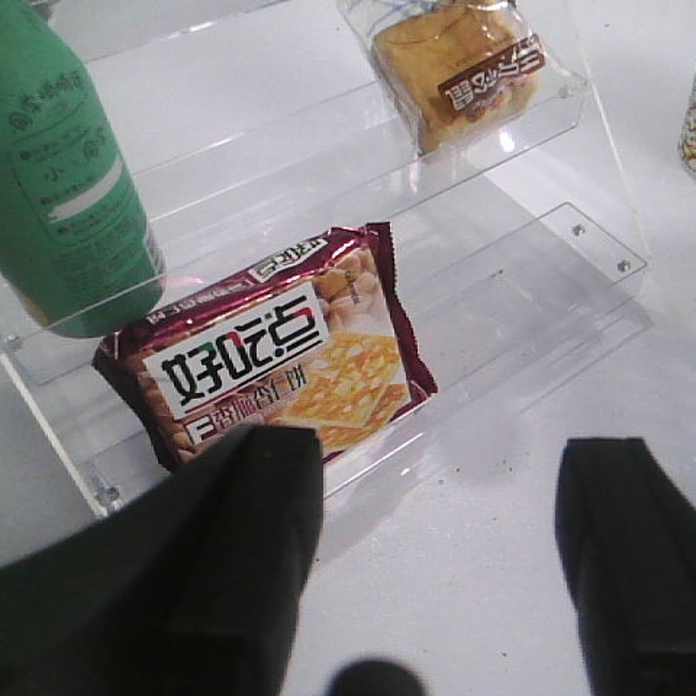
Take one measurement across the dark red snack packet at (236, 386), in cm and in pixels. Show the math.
Real span ≈ 13.6 cm
Endpoints: (146, 429), (402, 307)
Apparent span = √((402 - 146)² + (429 - 307)²) = 284 px
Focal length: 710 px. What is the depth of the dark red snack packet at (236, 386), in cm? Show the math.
Distance from the camera = focal length × real span / apparent span = 710 × 13.6 / 284 = 34.0 cm
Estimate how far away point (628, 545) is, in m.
0.087
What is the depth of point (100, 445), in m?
0.412
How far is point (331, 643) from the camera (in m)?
0.346
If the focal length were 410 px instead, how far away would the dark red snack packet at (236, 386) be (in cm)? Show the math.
Distance from the camera = focal length × real span / apparent span = 410 × 13.6 / 284 = 19.6 cm
